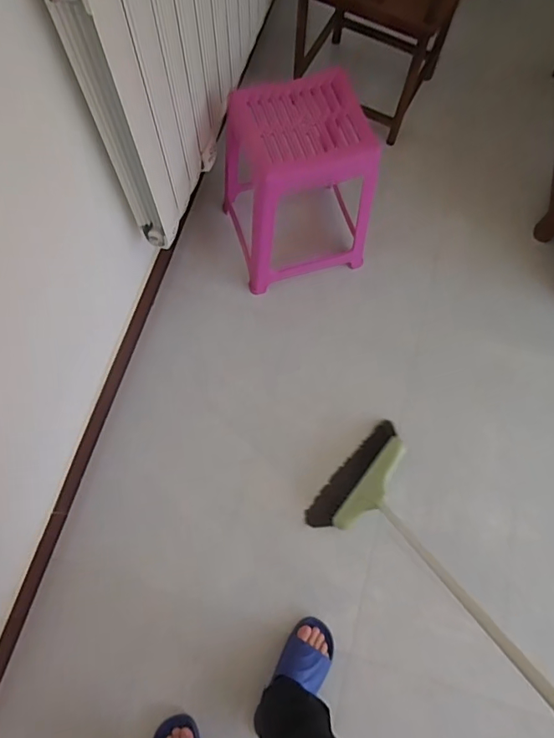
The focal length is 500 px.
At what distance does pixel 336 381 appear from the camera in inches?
56.63

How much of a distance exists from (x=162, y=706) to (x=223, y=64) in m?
1.590

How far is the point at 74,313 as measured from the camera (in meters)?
1.174

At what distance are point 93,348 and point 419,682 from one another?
45.57 inches

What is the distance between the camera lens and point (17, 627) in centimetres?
119.8

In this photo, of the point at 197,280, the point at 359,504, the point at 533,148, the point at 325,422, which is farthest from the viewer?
the point at 533,148

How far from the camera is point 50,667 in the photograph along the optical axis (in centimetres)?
120.9

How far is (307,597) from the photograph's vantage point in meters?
1.259

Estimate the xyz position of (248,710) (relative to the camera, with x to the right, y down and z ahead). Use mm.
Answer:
(-66, 807, 1171)

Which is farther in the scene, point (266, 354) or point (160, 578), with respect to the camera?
point (266, 354)

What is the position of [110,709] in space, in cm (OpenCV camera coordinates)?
(-40.2, 82.2, 119.9)

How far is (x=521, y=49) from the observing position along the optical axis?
2019 mm

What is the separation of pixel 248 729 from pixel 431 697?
44.6 cm

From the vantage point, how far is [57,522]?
49.16 inches

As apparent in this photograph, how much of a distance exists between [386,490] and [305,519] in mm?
240

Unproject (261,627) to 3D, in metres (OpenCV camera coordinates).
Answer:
(-0.038, 0.639, 1.228)

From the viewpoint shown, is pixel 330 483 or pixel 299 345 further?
pixel 299 345

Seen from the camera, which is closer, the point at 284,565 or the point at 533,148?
the point at 284,565

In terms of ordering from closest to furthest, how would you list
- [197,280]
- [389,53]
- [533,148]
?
[197,280] → [533,148] → [389,53]

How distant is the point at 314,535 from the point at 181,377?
0.561 meters

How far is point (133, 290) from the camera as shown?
4.397 ft

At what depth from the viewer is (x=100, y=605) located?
1.229 meters

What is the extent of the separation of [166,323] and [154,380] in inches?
8.23
